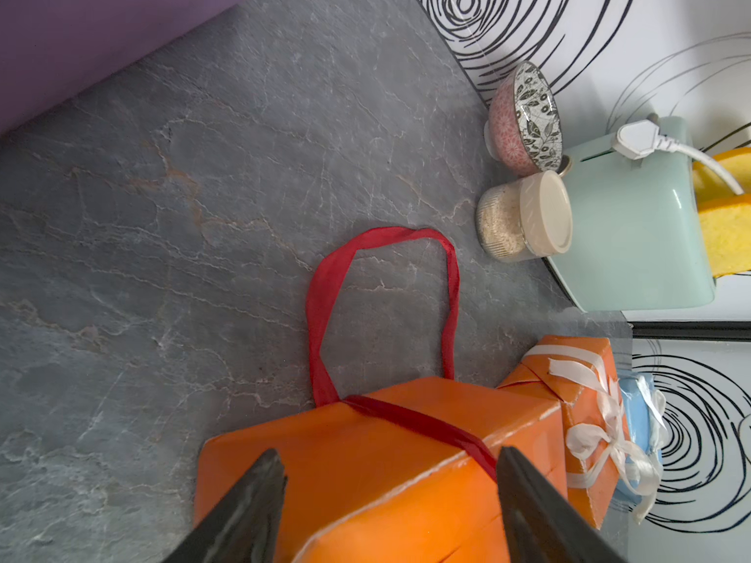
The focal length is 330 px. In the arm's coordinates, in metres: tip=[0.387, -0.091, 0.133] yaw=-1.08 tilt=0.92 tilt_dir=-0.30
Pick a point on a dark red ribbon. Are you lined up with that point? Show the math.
Dark red ribbon: at (410, 417)
Going straight down, the gripper lands at: (237, 390)
Gap right in the picture ≈ 0.063 m
Gap up in the picture ≈ -0.012 m
Picture right, in the arm's axes = (cos(yaw), sin(yaw)) = (cos(-1.08), sin(-1.08)) = (0.471, -0.882)
Picture up, in the arm's axes = (-sin(yaw), cos(yaw)) = (0.882, 0.471)
Move = gap right × picture right + gap up × picture up = 0.063 × (0.471, -0.882) + (-0.012) × (0.882, 0.471) = (0.019, -0.061) m
Goal = tip + move = (0.387, -0.091) + (0.019, -0.061) = (0.406, -0.152) m
Distance to move = √(0.019² + (-0.061)²) = 0.064 m
Lined up (within 0.02 m)? 0.064 ≥ 0.02, so no
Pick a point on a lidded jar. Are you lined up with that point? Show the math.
Lidded jar: at (527, 219)
Going straight down, the gripper lands at: (237, 390)
Gap right in the picture ≈ 0.236 m
Gap up in the picture ≈ 0.122 m
Picture right, in the arm's axes = (cos(yaw), sin(yaw)) = (cos(-1.08), sin(-1.08)) = (0.471, -0.882)
Picture up, in the arm's axes = (-sin(yaw), cos(yaw)) = (0.882, 0.471)
Move = gap right × picture right + gap up × picture up = 0.236 × (0.471, -0.882) + 0.122 × (0.882, 0.471) = (0.219, -0.151) m
Goal = tip + move = (0.387, -0.091) + (0.219, -0.151) = (0.606, -0.242) m
Distance to move = √(0.219² + (-0.151)²) = 0.266 m
Lined up (within 0.02 m)? 0.266 ≥ 0.02, so no
